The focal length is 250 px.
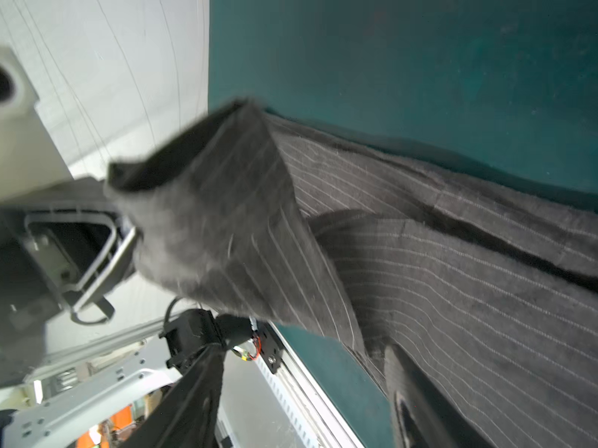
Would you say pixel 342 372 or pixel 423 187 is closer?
pixel 423 187

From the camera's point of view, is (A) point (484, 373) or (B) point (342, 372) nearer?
(A) point (484, 373)

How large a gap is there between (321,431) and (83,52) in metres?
0.675

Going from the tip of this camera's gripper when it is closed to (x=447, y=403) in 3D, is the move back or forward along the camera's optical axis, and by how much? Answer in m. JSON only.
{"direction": "back", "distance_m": 0.032}

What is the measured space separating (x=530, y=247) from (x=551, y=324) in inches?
1.73

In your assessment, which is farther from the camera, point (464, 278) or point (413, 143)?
point (413, 143)

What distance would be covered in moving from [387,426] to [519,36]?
0.340m

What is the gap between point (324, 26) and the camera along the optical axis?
0.269 m

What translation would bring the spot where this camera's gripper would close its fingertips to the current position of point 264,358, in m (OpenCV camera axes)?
(-0.060, 0.179, 0.363)

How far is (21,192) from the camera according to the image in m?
0.130

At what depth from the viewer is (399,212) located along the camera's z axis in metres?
0.230

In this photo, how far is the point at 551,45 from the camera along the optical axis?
0.148 metres

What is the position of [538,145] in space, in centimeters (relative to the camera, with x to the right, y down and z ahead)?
(14.9, -4.6, 15.8)

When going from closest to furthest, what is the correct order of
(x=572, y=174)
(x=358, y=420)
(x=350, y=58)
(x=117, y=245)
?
(x=117, y=245)
(x=572, y=174)
(x=350, y=58)
(x=358, y=420)

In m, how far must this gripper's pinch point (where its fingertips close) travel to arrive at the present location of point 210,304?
0.058

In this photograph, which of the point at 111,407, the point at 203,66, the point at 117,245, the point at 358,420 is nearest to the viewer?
the point at 117,245

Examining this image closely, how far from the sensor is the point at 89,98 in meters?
0.437

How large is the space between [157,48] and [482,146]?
0.550 meters

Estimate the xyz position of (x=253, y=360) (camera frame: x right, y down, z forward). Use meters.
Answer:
(-0.091, 0.257, 0.510)

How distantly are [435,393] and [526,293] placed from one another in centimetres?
14.6

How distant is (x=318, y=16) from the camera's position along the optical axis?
0.274m

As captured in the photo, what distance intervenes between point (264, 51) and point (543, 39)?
1.027 feet

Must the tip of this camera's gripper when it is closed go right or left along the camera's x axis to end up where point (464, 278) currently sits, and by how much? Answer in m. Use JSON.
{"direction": "right", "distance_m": 0.125}

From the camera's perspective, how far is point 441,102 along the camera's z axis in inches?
7.68

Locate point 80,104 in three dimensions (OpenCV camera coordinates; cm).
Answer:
(-38.8, -19.8, 43.2)

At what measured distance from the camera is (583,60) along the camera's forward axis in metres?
0.140

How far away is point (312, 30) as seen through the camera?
0.283 metres
